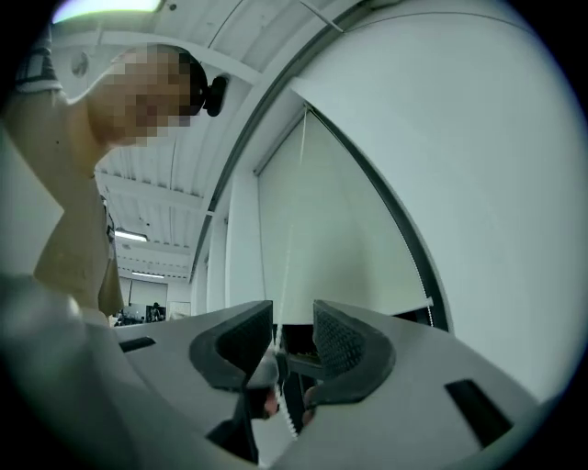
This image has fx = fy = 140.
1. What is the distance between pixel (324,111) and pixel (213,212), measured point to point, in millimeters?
1937 millimeters
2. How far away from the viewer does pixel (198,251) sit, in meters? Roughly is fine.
2.85 meters
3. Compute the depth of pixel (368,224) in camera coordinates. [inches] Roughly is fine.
16 inches
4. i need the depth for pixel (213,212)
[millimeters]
1854 millimeters
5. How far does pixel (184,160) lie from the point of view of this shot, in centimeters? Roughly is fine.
126 centimeters
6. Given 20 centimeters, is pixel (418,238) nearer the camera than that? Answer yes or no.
no
